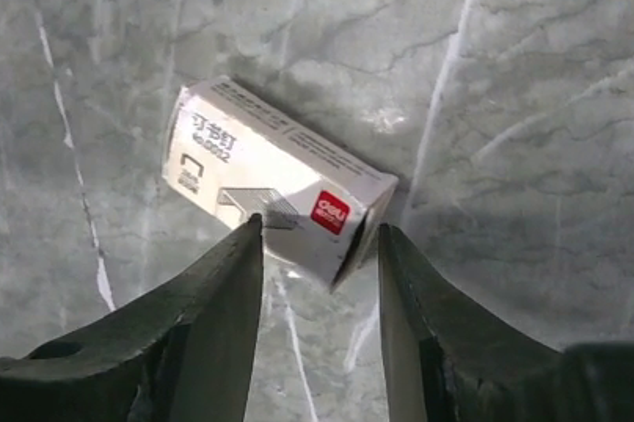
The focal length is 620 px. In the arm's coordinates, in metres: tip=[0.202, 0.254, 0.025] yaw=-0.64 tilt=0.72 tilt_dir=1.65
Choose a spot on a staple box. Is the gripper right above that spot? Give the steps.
Staple box: pixel (240, 157)
Going straight down, the gripper lands at: (318, 238)
Error right in the image ≈ -0.018 m
Error up in the image ≈ 0.019 m
Image right, in the arm's axes = (cos(yaw), sin(yaw)) = (cos(-0.64), sin(-0.64)) = (0.802, -0.597)
Image up, in the arm's axes = (-sin(yaw), cos(yaw)) = (0.597, 0.802)
Move = error right × image right + error up × image up = -0.018 × (0.802, -0.597) + 0.019 × (0.597, 0.802) = (-0.003, 0.026) m
Goal = tip + move = (0.202, 0.254) + (-0.003, 0.026) = (0.199, 0.280) m
Length of the move = √((-0.003)² + 0.026²) = 0.026 m
Lined up (within 0.02 m)? 0.026 ≥ 0.02, so no
